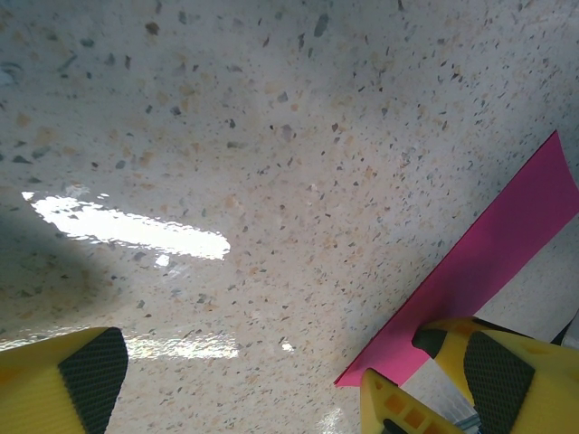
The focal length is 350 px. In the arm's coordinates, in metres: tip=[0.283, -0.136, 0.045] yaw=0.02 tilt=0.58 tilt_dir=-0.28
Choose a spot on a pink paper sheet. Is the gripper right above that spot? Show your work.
Pink paper sheet: pixel (537, 202)
Going straight down, the gripper lands at: (237, 264)
Offset right in the picture ≈ 0.206 m
Offset up in the picture ≈ -0.048 m (as if seen from straight overhead; perspective puts the point's pixel above the landing spot)
Picture right, in the arm's axes = (cos(yaw), sin(yaw)) = (cos(0.02), sin(0.02)) = (1.000, 0.020)
Picture up, in the arm's axes = (-sin(yaw), cos(yaw)) = (-0.020, 1.000)
Move = offset right × picture right + offset up × picture up = 0.206 × (1.000, 0.020) + (-0.048) × (-0.020, 1.000) = (0.207, -0.044) m
New position = tip + move = (0.283, -0.136) + (0.207, -0.044) = (0.490, -0.180) m
Distance to move = √(0.207² + (-0.044)²) = 0.212 m
Lined up (within 0.02 m)? 0.212 ≥ 0.02, so no
